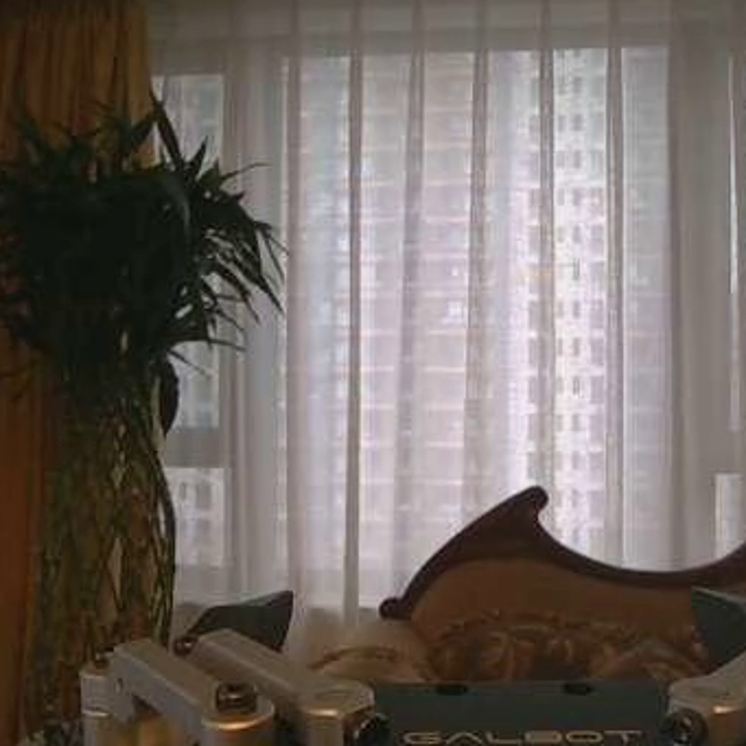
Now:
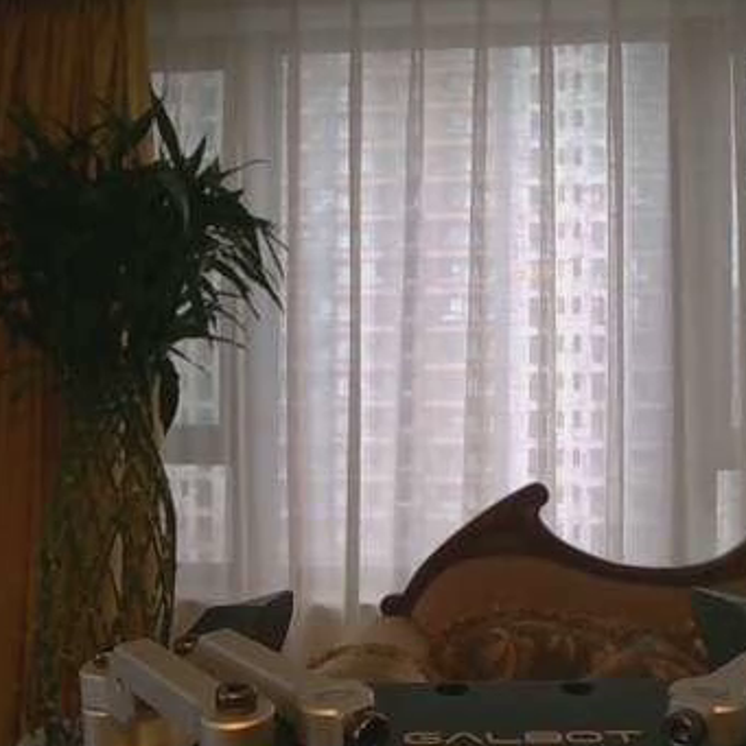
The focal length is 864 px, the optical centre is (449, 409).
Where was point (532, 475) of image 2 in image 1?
[531, 478]
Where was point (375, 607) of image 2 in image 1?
[374, 610]
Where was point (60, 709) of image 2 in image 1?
[59, 712]
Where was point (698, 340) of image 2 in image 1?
[698, 343]
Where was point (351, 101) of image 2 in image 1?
[351, 105]
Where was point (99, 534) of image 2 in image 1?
[98, 537]
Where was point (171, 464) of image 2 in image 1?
[171, 467]
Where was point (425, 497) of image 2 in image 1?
[424, 500]
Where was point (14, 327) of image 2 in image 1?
[14, 329]
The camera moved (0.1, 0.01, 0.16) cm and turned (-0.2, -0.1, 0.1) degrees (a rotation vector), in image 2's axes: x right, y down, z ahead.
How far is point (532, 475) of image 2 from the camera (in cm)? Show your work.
Same point in image 1: (531, 478)
Lens distortion: small
Without the rotation = (531, 478) rotated by (0.2, 0.1, -0.1) degrees = (533, 475)
Shift in x = 533 - 532 = 1 px, too small to triangulate
Depth ~ 250.9 cm
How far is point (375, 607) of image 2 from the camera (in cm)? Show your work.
Same point in image 1: (374, 610)
Lens distortion: small
Without the rotation = (374, 610) rotated by (0.2, 0.1, -0.1) degrees = (376, 607)
Shift in x = 376 - 375 = 1 px, too small to triangulate
Depth ~ 253.1 cm
